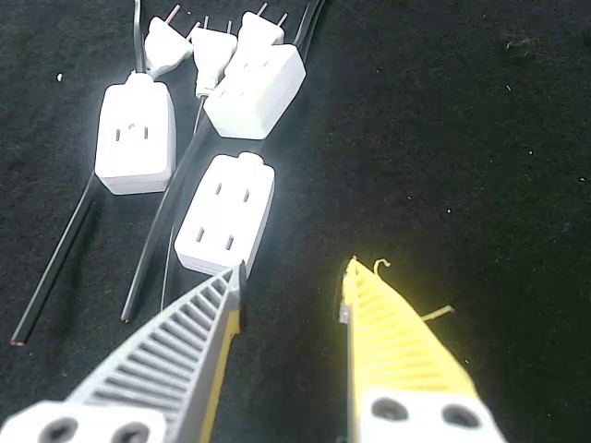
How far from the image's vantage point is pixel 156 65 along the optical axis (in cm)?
21.6

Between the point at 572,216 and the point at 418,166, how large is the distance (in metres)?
0.074

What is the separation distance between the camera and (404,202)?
7.74 inches

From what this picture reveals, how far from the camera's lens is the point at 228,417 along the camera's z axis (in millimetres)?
153

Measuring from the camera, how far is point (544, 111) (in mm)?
227

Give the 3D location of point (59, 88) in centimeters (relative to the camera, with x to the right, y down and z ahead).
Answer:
(-11.5, -6.5, 21.6)

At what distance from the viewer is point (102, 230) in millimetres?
182

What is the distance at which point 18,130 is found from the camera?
0.203 metres

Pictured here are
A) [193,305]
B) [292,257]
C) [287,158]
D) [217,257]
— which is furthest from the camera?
[287,158]

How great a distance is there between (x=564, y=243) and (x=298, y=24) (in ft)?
0.597

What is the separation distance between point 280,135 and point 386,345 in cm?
13.7

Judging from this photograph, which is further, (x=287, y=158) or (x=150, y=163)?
(x=287, y=158)

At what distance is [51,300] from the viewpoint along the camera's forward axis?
168 millimetres

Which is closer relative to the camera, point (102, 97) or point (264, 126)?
point (264, 126)

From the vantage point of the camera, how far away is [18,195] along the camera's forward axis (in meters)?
0.188

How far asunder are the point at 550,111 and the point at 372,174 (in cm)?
11.0

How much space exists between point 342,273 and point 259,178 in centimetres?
5.3

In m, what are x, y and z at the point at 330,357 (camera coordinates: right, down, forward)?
(0.018, 0.055, 0.164)

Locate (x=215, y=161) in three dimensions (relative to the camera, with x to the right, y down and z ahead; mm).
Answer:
(-29, -23, 177)

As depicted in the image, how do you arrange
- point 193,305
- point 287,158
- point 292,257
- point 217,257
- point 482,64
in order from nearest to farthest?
1. point 193,305
2. point 217,257
3. point 292,257
4. point 287,158
5. point 482,64

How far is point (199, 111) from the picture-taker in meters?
0.207

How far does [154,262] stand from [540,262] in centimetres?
16.8

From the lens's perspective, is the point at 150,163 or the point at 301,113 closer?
the point at 150,163
